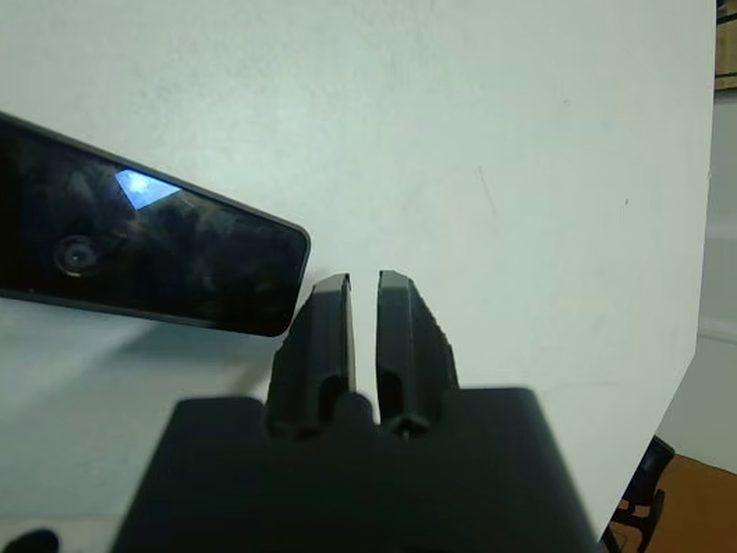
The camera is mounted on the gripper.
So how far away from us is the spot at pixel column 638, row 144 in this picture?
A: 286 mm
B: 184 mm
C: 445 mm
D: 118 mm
A
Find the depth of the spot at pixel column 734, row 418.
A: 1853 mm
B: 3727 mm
A
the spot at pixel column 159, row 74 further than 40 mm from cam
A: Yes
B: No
A
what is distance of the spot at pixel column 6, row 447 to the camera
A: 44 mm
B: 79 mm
B
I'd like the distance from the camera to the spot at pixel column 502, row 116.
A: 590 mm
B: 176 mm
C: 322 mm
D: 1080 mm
B
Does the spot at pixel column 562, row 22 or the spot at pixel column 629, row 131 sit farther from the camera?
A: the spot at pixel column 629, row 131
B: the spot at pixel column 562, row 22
A
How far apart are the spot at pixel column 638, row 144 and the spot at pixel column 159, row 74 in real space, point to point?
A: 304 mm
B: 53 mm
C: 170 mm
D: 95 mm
A
